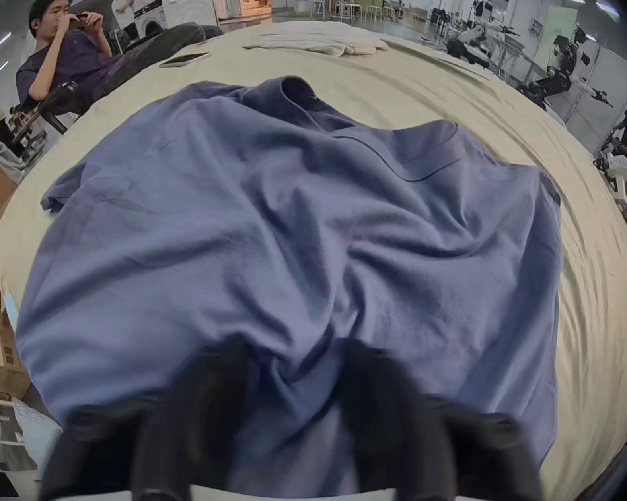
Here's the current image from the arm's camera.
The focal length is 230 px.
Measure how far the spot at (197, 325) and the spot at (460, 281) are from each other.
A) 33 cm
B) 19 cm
B)
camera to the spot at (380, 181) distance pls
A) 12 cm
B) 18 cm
B)
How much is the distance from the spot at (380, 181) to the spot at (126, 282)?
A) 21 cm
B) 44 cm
A)
